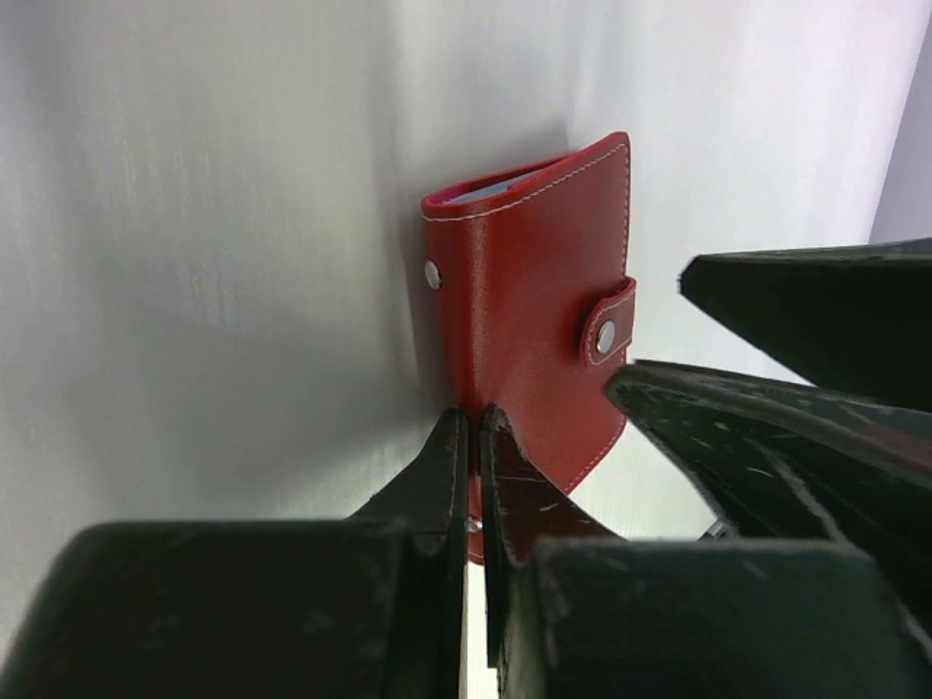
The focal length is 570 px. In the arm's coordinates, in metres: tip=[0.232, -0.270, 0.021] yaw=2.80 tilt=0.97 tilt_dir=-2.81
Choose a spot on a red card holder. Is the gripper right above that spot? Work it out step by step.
Red card holder: pixel (532, 287)
Spot straight below the gripper: (446, 411)
Offset right in the picture ≈ 0.013 m
Offset up in the picture ≈ 0.035 m
Picture right, in the arm's axes = (cos(yaw), sin(yaw)) = (cos(2.80), sin(2.80)) = (-0.942, 0.335)
Picture up, in the arm's axes = (-sin(yaw), cos(yaw)) = (-0.335, -0.942)
Move = offset right · picture right + offset up · picture up = 0.013 · (-0.942, 0.335) + 0.035 · (-0.335, -0.942) = (-0.024, -0.029) m
Target = tip + move = (0.232, -0.270) + (-0.024, -0.029) = (0.208, -0.299) m
Length of the move = √((-0.024)² + (-0.029)²) = 0.038 m
Lined up (within 0.02 m)? 0.038 ≥ 0.02, so no
